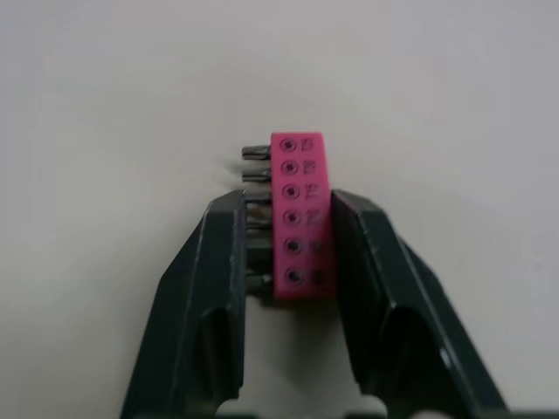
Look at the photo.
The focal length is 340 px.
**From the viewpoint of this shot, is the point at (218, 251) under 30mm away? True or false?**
false

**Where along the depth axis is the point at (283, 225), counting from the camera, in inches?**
approx. 3.4in

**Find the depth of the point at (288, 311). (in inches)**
approx. 3.7in

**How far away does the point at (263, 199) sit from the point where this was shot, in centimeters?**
approx. 9.3cm

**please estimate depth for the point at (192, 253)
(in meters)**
approx. 0.066m

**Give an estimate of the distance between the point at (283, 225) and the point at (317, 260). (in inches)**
approx. 0.5in

